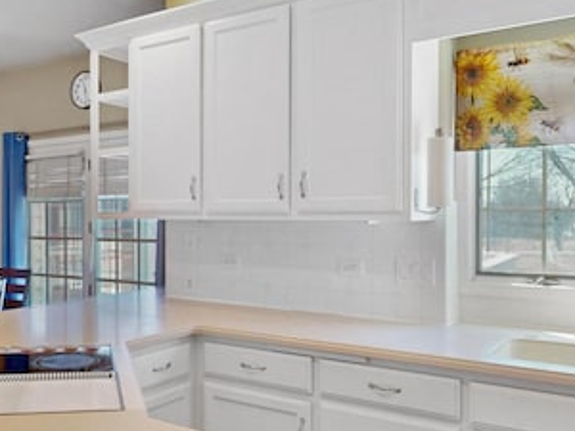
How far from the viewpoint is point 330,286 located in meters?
3.03

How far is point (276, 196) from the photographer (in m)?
2.78

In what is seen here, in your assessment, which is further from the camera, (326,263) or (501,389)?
(326,263)

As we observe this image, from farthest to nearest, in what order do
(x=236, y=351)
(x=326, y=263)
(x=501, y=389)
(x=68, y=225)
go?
1. (x=68, y=225)
2. (x=326, y=263)
3. (x=236, y=351)
4. (x=501, y=389)

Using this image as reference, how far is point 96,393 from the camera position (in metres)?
1.55

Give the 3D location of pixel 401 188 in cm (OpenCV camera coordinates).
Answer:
(41, -10, 252)

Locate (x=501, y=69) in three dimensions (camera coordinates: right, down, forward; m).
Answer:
(0.83, -0.58, 2.81)

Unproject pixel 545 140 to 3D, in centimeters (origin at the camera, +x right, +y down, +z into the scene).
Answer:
(96, -28, 271)

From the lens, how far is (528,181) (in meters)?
2.90

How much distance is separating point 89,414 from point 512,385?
1329mm

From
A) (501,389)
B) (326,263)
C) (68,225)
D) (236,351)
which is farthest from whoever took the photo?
(68,225)

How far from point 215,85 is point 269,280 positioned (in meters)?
0.98

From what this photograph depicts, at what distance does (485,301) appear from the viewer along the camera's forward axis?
9.46ft

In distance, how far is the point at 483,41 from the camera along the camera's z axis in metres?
2.86

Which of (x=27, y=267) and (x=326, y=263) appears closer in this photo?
(x=326, y=263)

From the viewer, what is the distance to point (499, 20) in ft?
7.95

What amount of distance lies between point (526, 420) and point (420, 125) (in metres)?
1.11

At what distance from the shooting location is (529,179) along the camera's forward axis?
2.89 metres

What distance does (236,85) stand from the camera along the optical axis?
2.86 metres

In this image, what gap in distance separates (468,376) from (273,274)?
120 cm

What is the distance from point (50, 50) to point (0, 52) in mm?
369

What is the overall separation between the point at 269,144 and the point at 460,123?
79 centimetres
